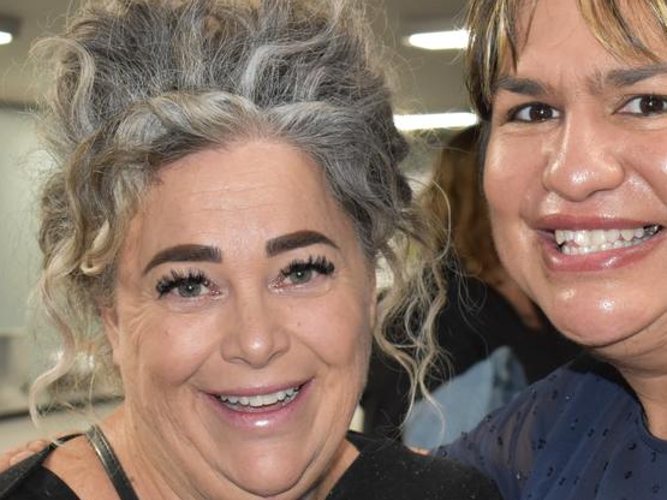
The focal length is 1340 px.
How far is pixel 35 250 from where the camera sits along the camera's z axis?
6.15ft

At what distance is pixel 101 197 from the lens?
155cm

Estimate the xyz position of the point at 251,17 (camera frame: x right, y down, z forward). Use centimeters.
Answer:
(-9, -27, 159)

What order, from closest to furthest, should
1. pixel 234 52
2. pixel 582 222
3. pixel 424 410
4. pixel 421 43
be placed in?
pixel 582 222 < pixel 234 52 < pixel 424 410 < pixel 421 43

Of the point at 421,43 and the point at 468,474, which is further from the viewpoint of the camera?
the point at 421,43

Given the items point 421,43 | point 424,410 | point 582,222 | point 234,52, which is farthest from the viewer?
point 421,43

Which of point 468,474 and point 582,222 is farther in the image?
point 468,474

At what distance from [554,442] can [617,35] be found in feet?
1.94

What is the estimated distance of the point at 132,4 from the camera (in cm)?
161

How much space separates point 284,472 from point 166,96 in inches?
17.6

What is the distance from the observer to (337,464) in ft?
5.78

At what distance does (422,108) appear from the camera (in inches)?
74.4

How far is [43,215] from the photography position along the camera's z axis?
1.65m

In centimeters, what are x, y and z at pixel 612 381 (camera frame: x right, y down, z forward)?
(34, 16, 162)

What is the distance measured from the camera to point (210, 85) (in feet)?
5.06

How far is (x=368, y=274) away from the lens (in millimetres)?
1653

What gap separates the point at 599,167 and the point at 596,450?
1.29ft

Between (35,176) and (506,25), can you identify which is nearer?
(506,25)

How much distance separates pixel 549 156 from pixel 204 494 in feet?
1.89

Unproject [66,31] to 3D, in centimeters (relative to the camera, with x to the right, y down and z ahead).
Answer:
(-31, -26, 163)

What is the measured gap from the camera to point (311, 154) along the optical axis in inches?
61.7

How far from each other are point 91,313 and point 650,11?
2.55 feet

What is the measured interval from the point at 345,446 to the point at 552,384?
295 mm
